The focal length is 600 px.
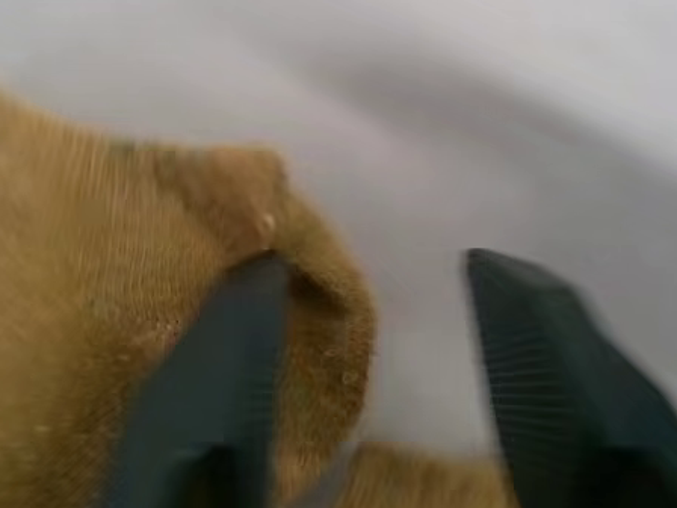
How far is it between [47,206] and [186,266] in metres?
0.023

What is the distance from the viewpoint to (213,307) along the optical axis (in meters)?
0.075

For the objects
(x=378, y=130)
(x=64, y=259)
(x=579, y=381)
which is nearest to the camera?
(x=579, y=381)

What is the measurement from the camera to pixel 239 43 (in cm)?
12.6

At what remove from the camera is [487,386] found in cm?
8.7

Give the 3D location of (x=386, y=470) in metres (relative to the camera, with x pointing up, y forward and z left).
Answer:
(-0.035, 0.097, -0.008)

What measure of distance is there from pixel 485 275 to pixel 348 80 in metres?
0.064

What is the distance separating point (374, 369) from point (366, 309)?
0.012m

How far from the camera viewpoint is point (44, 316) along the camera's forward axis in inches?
3.34

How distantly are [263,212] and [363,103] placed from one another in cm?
4.6

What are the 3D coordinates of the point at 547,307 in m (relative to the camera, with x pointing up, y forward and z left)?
(-0.007, 0.078, -0.027)

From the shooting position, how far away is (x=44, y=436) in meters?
0.080

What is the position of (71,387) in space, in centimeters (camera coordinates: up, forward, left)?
(-1.9, 8.4, 3.8)

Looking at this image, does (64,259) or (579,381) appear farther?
(64,259)

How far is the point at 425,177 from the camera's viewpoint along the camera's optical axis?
0.410ft

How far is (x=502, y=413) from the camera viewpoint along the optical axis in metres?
0.083

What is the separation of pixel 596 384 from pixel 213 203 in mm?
62

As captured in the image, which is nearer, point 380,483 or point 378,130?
point 380,483

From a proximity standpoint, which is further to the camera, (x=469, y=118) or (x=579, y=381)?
(x=469, y=118)

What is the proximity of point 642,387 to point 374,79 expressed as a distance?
0.303ft

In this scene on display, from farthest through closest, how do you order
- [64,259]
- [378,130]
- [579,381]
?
[378,130]
[64,259]
[579,381]

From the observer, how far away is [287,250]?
0.098 metres

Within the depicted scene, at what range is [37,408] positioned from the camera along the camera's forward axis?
0.263 ft
